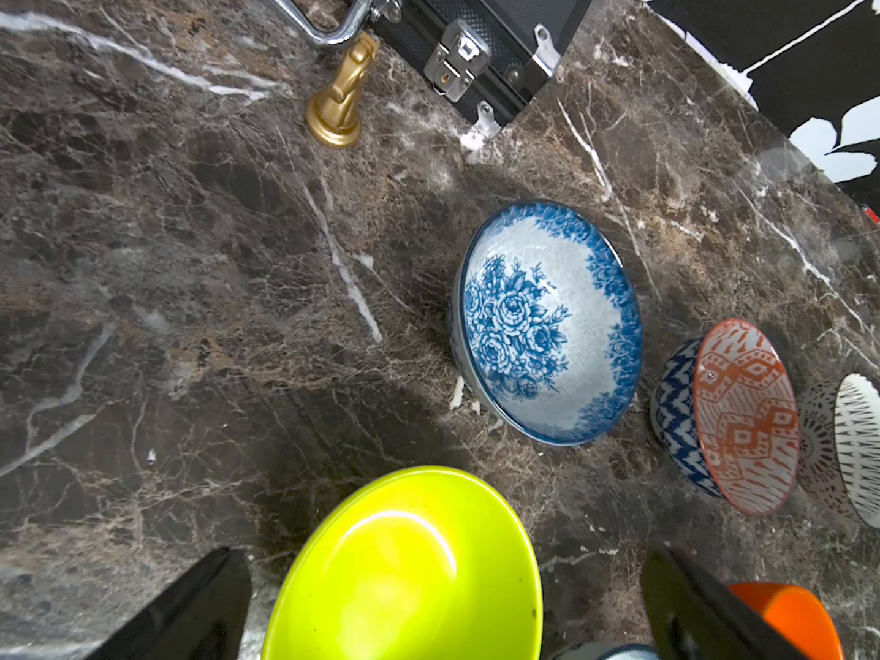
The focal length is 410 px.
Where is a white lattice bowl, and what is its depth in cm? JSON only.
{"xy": [857, 418], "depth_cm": 36.8}
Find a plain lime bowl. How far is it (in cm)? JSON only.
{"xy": [404, 625], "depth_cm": 19.2}
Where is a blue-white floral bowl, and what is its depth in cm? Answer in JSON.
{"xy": [543, 311], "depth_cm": 25.3}
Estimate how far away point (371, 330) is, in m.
0.218
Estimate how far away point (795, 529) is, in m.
0.369
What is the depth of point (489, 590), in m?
0.192
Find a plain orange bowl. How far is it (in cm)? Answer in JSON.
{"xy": [792, 610], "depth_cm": 26.7}
